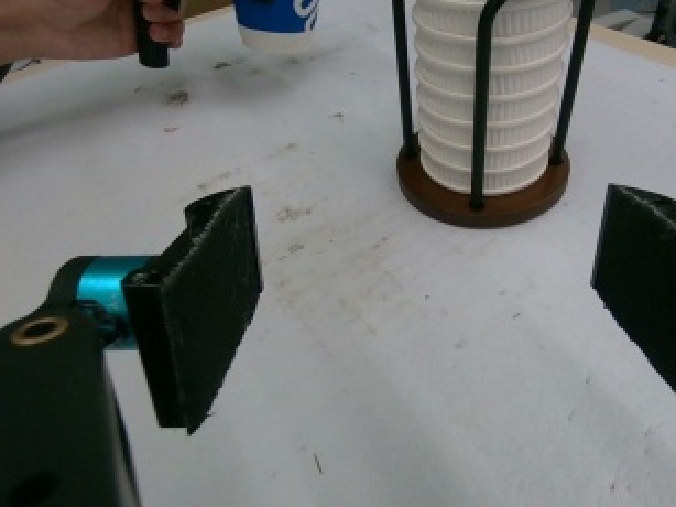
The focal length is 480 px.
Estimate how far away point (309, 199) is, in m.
0.305
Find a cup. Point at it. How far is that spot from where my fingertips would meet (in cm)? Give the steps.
Where the fingertips would meet: at (427, 269), depth ≈ 11.2 cm
Cup: at (274, 23), depth ≈ 36.3 cm
Forward = object depth - fingertip depth = 36.3 - 11.2 = 25.1 cm
Right of the fingertips ≈ -9.7 cm
Down from the fingertips ≈ -17.2 cm
Straight-line distance = sqrt(forward^2 + right^2 + down^2) = sqrt(25.1^2 + (-9.7)^2 + (-17.2)^2) = 31.9 cm
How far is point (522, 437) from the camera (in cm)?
18.9
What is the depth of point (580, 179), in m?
0.297
